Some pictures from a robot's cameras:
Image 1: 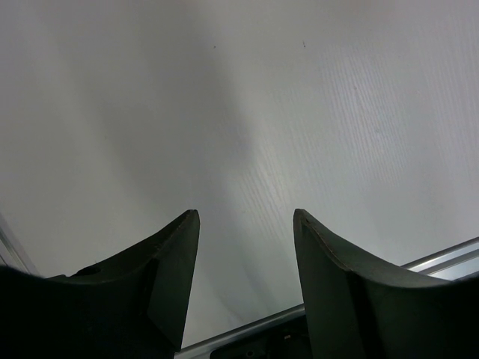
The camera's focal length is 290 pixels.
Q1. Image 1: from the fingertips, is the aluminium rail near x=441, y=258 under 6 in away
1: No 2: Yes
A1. 1

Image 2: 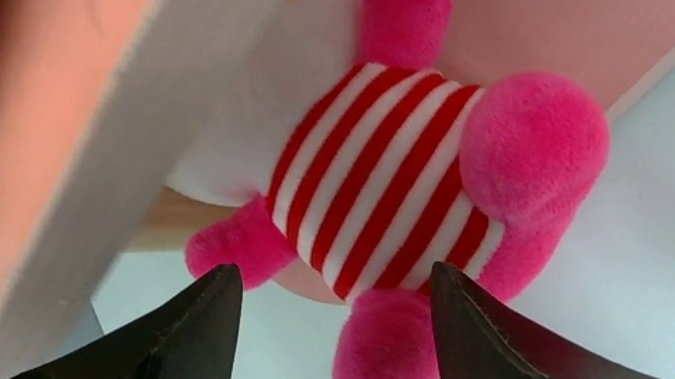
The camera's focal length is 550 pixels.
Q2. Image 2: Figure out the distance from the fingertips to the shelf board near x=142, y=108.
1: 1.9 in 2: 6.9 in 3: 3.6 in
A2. 3

